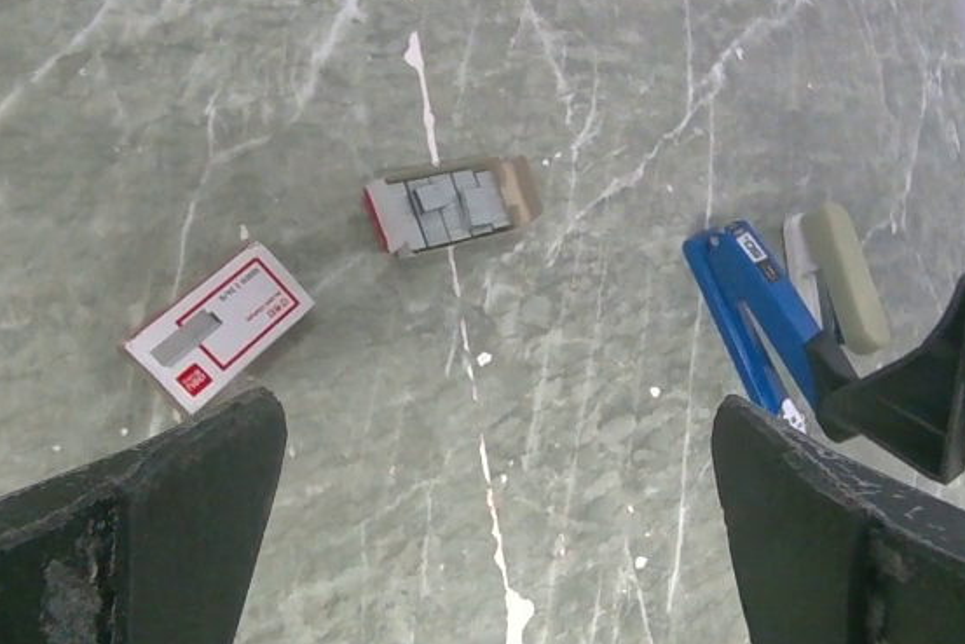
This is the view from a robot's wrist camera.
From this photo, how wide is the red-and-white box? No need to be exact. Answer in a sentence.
The estimated width of the red-and-white box is 4 centimeters.
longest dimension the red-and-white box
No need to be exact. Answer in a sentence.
The physical length of the red-and-white box comes to roughly 7 centimeters.
